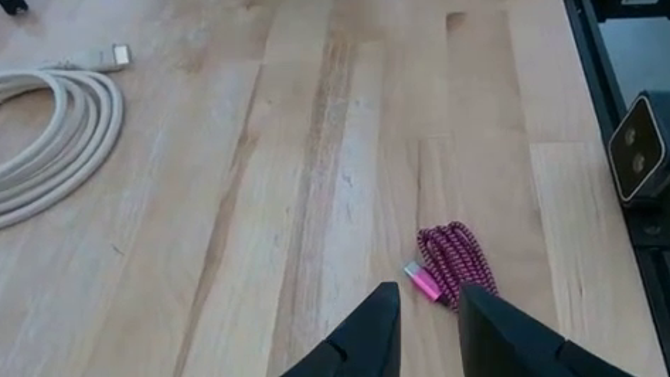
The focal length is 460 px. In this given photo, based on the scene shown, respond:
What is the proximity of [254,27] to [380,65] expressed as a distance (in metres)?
0.121

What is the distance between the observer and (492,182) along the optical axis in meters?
0.266

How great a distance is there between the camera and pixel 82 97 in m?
0.359

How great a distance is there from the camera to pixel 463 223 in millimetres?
252

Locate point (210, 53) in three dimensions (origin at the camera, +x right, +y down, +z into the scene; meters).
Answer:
(-0.098, -0.107, 0.385)

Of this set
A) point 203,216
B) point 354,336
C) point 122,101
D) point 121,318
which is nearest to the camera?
point 354,336

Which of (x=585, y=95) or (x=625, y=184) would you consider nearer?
(x=625, y=184)

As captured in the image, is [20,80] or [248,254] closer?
[248,254]

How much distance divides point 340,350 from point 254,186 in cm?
23.0

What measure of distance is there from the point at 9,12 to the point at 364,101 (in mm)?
360

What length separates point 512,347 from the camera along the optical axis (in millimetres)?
68

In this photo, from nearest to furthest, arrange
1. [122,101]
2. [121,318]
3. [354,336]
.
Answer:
[354,336] < [121,318] < [122,101]

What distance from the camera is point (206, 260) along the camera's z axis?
0.871 ft

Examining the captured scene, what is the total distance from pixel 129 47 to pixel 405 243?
29.9 centimetres

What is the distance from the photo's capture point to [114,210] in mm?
299

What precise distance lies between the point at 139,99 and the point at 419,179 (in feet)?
0.731

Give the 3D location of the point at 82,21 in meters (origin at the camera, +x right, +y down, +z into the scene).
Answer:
(-0.223, -0.147, 0.442)

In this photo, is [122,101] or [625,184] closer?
[625,184]

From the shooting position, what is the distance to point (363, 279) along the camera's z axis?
24.1 cm

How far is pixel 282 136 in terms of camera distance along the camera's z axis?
0.315 m

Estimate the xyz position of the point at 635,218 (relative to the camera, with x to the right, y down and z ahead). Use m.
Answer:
(0.163, 0.016, 0.231)

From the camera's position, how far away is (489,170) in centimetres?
27.1

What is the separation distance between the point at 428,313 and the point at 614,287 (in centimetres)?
9.6
